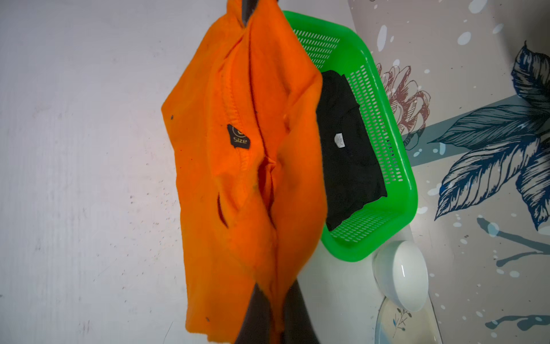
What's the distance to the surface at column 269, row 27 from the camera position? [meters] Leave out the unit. 0.126
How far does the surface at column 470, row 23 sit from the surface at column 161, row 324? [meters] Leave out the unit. 0.740
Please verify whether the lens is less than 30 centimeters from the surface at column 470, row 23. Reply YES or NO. NO
